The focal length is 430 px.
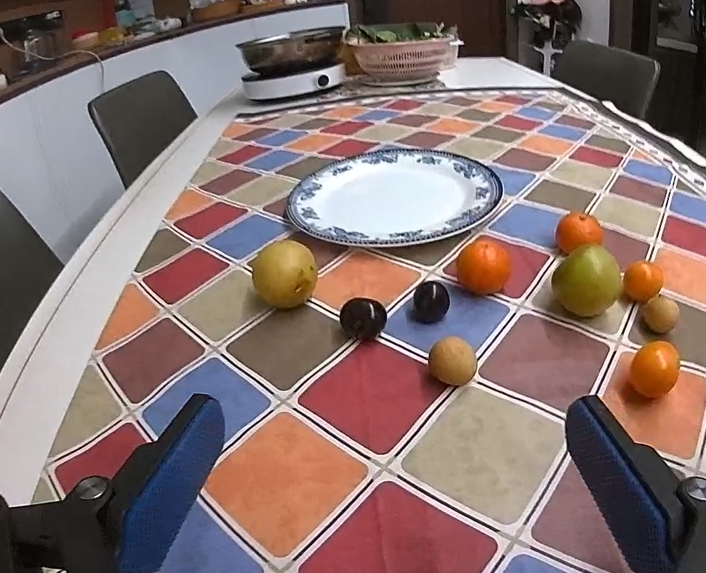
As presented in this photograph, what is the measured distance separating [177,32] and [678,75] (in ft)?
8.406

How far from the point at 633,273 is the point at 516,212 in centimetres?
14.9

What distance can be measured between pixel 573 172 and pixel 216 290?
0.415 metres

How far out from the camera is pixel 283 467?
21.3cm

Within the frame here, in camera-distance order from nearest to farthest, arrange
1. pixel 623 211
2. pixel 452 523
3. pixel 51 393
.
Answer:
pixel 452 523
pixel 51 393
pixel 623 211

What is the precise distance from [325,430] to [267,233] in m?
0.237

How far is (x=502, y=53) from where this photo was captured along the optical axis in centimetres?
220.4

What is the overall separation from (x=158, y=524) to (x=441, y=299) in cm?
23.2

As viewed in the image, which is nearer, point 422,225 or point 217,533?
point 217,533

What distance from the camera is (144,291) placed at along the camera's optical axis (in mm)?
364

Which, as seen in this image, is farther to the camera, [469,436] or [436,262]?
[436,262]

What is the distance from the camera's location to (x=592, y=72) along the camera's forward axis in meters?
0.804

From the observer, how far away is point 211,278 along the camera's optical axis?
36.4 centimetres

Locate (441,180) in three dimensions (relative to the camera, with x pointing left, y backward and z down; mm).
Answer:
(-95, -456, -116)

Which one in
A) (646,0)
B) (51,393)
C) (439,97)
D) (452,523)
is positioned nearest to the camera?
(452,523)

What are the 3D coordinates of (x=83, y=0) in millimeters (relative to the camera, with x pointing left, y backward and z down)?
(1380, -1466, -1380)

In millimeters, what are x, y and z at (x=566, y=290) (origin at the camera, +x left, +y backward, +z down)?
(-137, -254, 3)

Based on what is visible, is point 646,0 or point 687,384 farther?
point 646,0

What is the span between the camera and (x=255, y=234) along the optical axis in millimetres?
415

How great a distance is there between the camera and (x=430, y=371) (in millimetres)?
253

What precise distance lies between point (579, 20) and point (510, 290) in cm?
227.5

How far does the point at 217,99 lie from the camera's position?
6.423 feet

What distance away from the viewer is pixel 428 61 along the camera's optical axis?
2.751 feet
